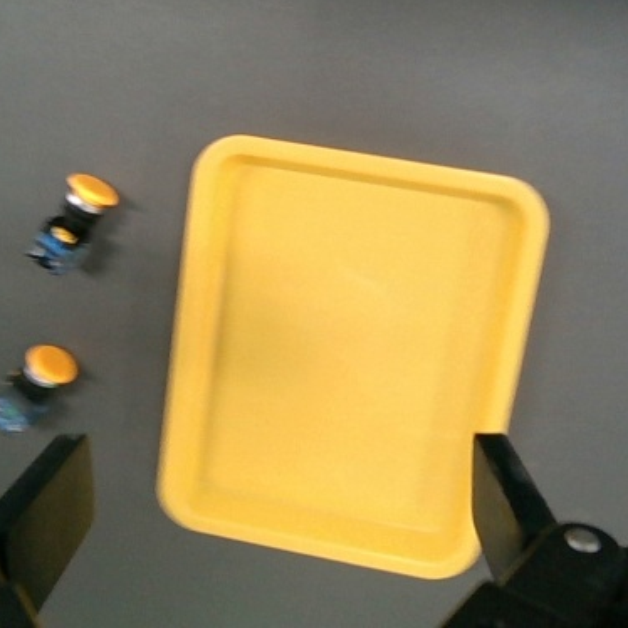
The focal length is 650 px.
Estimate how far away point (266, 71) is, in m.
0.510
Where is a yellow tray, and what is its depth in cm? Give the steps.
Location: (358, 287)
Edges: (174, 329), (516, 385)
Span in pixels = √((516 − 174)² + (385 − 329)²) = 347 px
Actual span ≈ 27.0 cm
Depth = focal length × actual span ÷ span in pixels = 650 × 27.0 ÷ 347 = 50.6 cm
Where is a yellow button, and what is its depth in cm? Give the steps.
Location: (96, 192)
Edges: (68, 178), (116, 202)
Span in pixels = √((116 − 68)² + (202 − 178)²) = 54 px
Actual span ≈ 4.2 cm
Depth = focal length × actual span ÷ span in pixels = 650 × 4.2 ÷ 54 = 50.6 cm
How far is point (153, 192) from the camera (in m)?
0.538
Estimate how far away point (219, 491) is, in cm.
56.8
